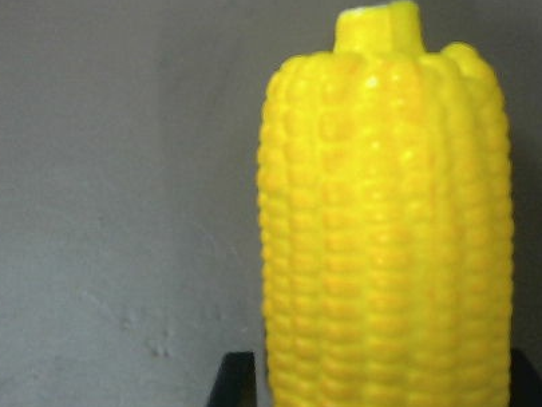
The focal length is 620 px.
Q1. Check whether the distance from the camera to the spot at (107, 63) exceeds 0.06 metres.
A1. Yes

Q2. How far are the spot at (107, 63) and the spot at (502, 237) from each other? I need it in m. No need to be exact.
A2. Approximately 0.10 metres.

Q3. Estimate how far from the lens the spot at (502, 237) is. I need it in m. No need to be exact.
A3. 0.11 metres or so.

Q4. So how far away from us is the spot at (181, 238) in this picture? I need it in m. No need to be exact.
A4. It's roughly 0.16 metres from the lens.

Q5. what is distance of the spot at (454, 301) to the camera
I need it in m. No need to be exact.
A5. About 0.11 metres from the camera.

